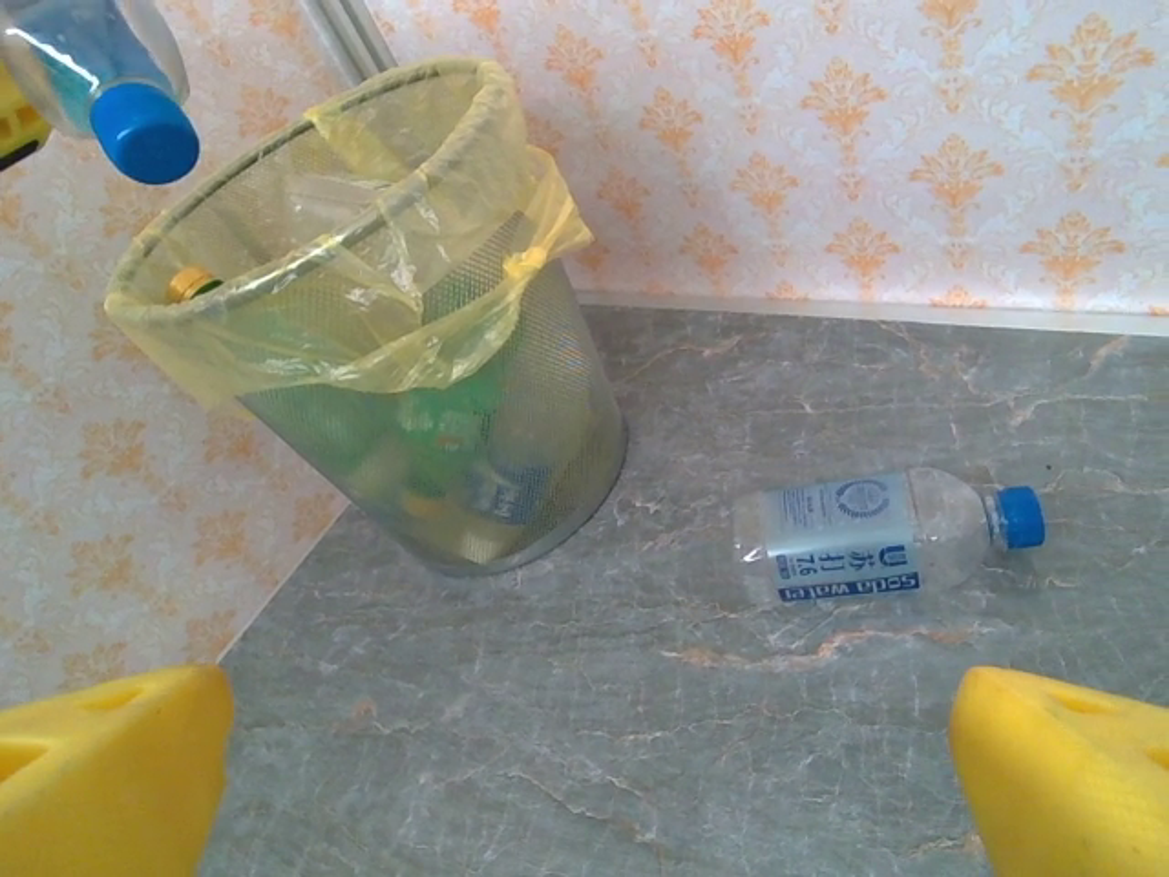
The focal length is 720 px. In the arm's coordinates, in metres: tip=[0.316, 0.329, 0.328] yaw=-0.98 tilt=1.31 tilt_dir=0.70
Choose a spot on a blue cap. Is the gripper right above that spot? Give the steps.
Blue cap: pixel (143, 128)
Where the gripper would land: below the image
Offset right in the image ≈ -0.148 m
Offset up in the image ≈ 0.215 m
Image right, in the arm's axes = (cos(yaw), sin(yaw)) = (cos(-0.98), sin(-0.98)) = (0.557, -0.830)
Image up, in the arm's axes = (-sin(yaw), cos(yaw)) = (0.830, 0.557)
Move = offset right × image right + offset up × image up = -0.148 × (0.557, -0.830) + 0.215 × (0.830, 0.557) = (0.096, 0.243) m
New position = tip + move = (0.316, 0.329) + (0.096, 0.243) = (0.412, 0.572) m
Length of the move = √(0.096² + 0.243²) = 0.261 m
Lined up (within 0.02 m)? 0.261 ≥ 0.02, so no
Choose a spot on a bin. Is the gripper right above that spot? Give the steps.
Bin: pixel (391, 318)
Where the gripper would land: below the image
Offset right in the image ≈ -0.132 m
Offset up in the image ≈ 0.255 m
Image right, in the arm's axes = (cos(yaw), sin(yaw)) = (cos(-0.98), sin(-0.98)) = (0.557, -0.830)
Image up, in the arm's axes = (-sin(yaw), cos(yaw)) = (0.830, 0.557)
Move = offset right × image right + offset up × image up = -0.132 × (0.557, -0.830) + 0.255 × (0.830, 0.557) = (0.138, 0.252) m
New position = tip + move = (0.316, 0.329) + (0.138, 0.252) = (0.454, 0.581) m
Length of the move = √(0.138² + 0.252²) = 0.287 m
Lined up (within 0.02 m)? 0.287 ≥ 0.02, so no
